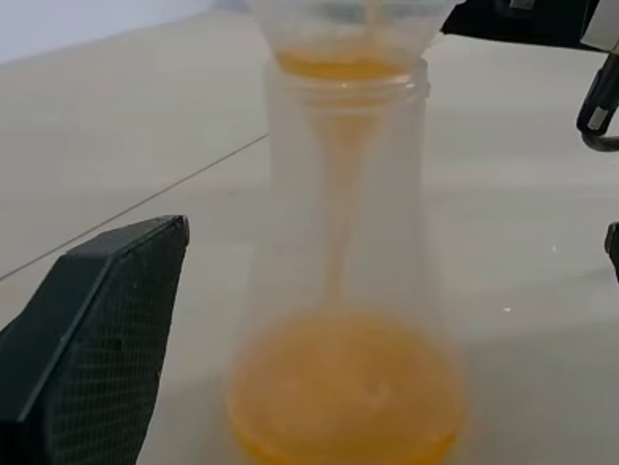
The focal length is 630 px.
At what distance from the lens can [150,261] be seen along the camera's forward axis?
0.086 metres

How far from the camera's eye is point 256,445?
22.0 cm

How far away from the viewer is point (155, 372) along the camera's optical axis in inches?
3.49

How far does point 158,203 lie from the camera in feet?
1.319

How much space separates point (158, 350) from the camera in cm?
9.0

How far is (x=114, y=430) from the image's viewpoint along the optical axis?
7.4 cm

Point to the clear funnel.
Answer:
(351, 18)

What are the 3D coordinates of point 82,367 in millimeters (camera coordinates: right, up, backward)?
(-23, -14, -66)

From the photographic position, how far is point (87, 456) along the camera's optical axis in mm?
68

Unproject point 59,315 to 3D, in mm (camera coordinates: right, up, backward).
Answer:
(-26, -9, -68)

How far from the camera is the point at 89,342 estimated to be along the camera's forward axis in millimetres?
68
